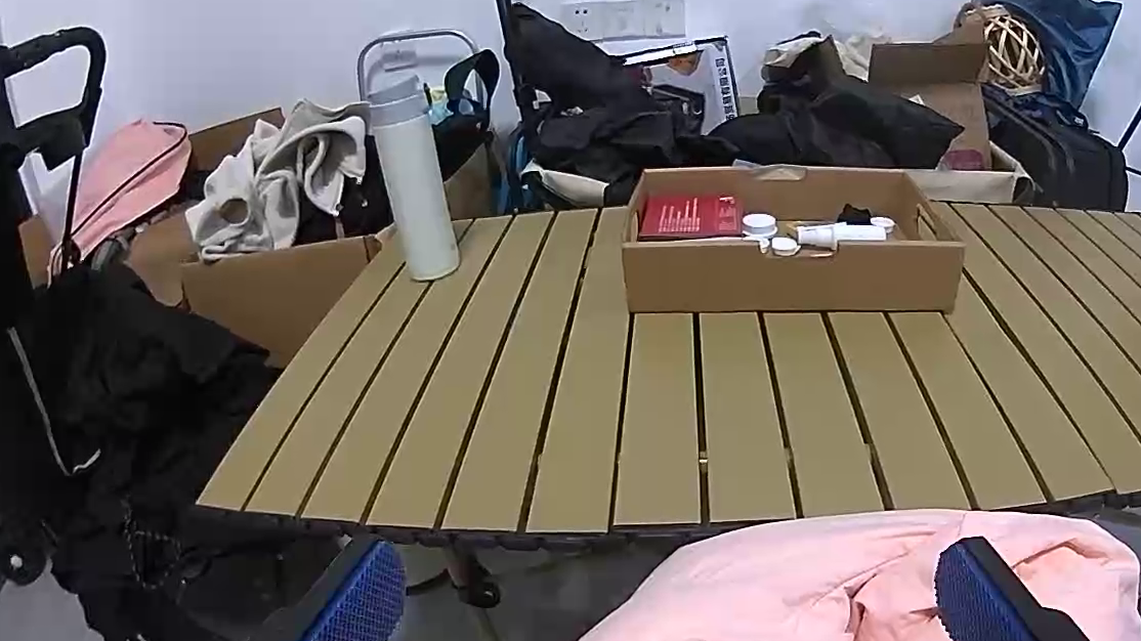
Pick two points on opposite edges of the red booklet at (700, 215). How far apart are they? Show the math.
True span: about 10.9 cm
Opposite edges: (638, 217), (742, 215)
Span in pixels = sqrt((742 - 638)^2 + (217 - 215)^2) = 104 px
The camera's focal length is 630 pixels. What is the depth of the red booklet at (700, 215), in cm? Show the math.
Distance from the camera = focal length * true span / span in pixels = 630 * 10.9 / 104 = 66.0 cm
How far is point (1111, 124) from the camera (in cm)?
113.5
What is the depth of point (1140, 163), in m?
1.13
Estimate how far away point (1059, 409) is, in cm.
42.5
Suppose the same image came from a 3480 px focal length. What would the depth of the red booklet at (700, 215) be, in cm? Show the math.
Distance from the camera = focal length * true span / span in pixels = 3480 * 10.9 / 104 = 364.7 cm
